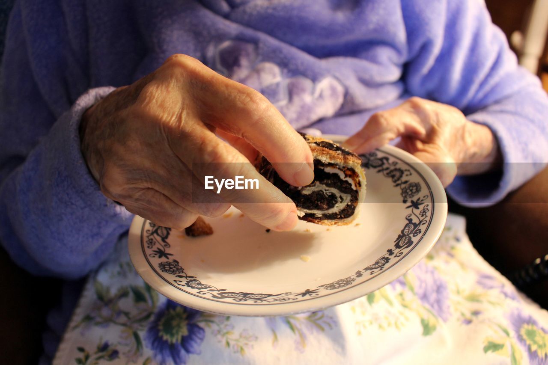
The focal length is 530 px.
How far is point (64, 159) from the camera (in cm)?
33.9
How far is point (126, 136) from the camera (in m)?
0.290
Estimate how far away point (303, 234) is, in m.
0.362
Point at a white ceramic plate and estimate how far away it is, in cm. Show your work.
Location: (299, 251)
Edge pixels: (150, 284), (446, 212)
Span in pixels = sqrt((446 - 150)^2 + (284 - 212)^2) = 305 px
Physical span: about 19.0 cm
Depth = focal length * physical span / span in pixels = 530 * 19.0 / 305 = 33.0 cm
